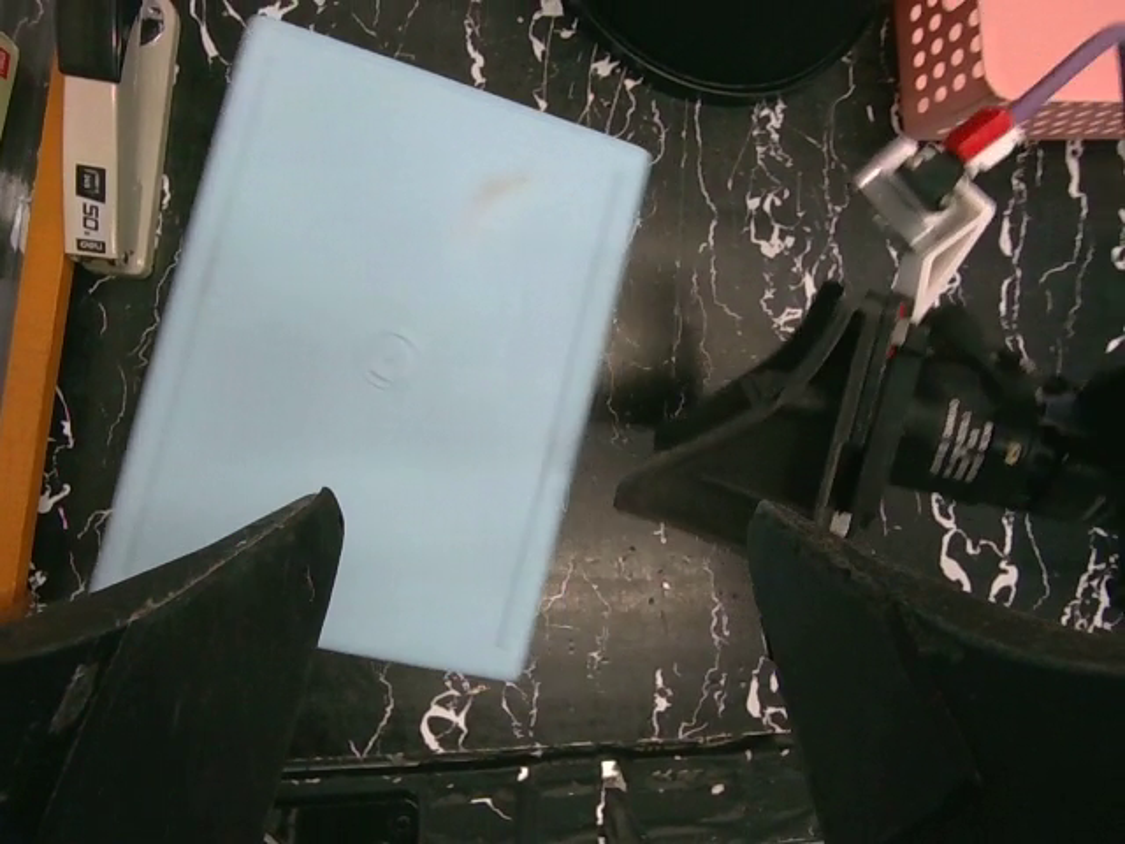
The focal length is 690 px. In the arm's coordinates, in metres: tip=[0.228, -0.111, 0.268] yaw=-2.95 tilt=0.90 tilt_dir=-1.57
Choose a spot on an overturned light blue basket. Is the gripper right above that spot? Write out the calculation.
Overturned light blue basket: at (371, 334)
Going straight down, the gripper lands at: (461, 471)
Error right in the image: about -0.040 m
Error up in the image: about 0.061 m
Image right, in the arm's axes = (cos(yaw), sin(yaw)) = (cos(-2.95), sin(-2.95)) = (-0.982, -0.190)
Image up, in the arm's axes = (-sin(yaw), cos(yaw)) = (0.190, -0.982)
Move = error right * image right + error up * image up = -0.040 * (-0.982, -0.190) + 0.061 * (0.190, -0.982) = (0.051, -0.052) m
New position = tip + move = (0.228, -0.111) + (0.051, -0.052) = (0.279, -0.163) m
Length of the move = sqrt(0.051^2 + (-0.052)^2) = 0.073 m
Lined up (within 0.02 m)? 0.073 >= 0.02, so no
